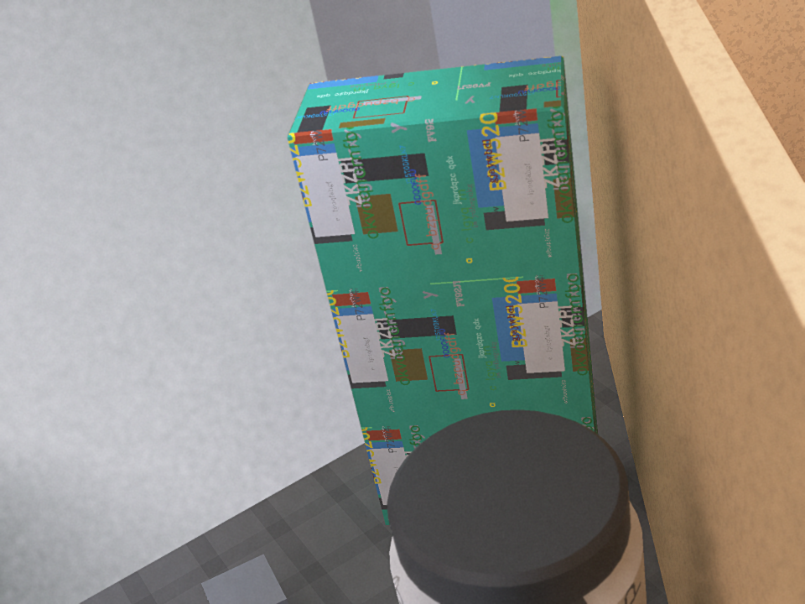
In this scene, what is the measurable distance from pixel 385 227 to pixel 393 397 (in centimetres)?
7.1

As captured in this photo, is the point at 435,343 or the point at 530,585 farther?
the point at 435,343

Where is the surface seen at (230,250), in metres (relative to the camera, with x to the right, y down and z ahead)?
(-0.347, -0.104, 2.253)

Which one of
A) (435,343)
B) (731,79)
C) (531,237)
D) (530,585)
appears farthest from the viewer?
(435,343)

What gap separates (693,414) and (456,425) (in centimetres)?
6.0

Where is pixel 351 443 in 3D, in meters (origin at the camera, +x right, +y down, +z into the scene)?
(-0.078, 0.217, 1.724)

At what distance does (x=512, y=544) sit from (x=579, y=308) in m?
0.126

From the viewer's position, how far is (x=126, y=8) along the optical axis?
140.83 inches

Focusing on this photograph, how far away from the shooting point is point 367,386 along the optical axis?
39.5 cm

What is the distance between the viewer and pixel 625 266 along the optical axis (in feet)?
1.225

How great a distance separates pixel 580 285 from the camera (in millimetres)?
361

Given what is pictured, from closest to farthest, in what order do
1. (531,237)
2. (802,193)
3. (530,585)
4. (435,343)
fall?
1. (802,193)
2. (530,585)
3. (531,237)
4. (435,343)

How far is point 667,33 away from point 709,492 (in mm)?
104

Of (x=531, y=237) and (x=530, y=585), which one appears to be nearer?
(x=530, y=585)

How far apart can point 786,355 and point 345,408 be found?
5.393 ft

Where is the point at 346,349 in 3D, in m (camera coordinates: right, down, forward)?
(-0.019, 0.016, 0.386)

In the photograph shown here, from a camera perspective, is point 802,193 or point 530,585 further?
point 530,585

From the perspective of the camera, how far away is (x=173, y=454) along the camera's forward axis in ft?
5.819

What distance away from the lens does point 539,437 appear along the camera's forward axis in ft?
0.927

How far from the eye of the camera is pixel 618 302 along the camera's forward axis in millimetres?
417

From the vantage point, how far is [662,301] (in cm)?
29.5

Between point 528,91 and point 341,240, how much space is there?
76mm

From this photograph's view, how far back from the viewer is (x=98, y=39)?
3.386 m
